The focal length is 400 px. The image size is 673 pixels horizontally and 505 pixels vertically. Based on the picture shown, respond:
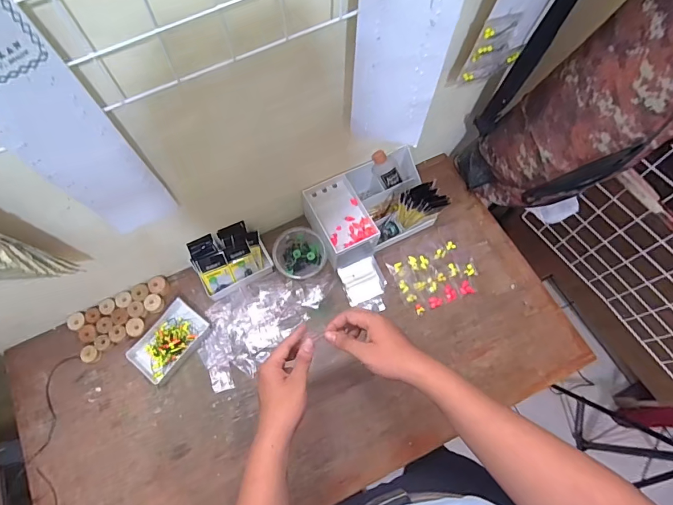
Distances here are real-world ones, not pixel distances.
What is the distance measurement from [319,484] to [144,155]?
586mm

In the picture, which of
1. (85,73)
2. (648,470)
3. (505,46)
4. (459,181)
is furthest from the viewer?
(648,470)

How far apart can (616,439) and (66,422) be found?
1.545 metres

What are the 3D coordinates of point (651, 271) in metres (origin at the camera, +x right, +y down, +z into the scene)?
(0.667, 0.041, 0.934)

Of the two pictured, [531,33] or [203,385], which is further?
[203,385]

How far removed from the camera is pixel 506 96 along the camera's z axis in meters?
0.713

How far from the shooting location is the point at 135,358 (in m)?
0.712

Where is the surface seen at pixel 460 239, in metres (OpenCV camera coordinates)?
(0.245, -0.026, 0.841)

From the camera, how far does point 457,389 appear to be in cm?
50.0

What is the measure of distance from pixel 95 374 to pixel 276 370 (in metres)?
0.411

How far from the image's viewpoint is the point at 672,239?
33.20 inches

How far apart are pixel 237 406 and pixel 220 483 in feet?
0.410

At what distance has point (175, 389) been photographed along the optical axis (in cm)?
71.3

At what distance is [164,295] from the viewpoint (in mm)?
764

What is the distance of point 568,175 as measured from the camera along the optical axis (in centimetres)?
63.6

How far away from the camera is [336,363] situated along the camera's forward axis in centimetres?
74.4

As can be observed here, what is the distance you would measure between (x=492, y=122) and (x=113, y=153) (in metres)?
0.653

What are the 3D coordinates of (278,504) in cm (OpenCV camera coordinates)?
(-6.7, 28.7, 45.6)

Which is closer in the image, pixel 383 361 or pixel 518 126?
pixel 383 361

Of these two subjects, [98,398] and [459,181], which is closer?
[98,398]

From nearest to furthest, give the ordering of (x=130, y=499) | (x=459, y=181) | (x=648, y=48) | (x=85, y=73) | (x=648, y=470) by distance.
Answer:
(x=85, y=73) → (x=648, y=48) → (x=130, y=499) → (x=459, y=181) → (x=648, y=470)

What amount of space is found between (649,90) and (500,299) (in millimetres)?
411

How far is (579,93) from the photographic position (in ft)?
1.938
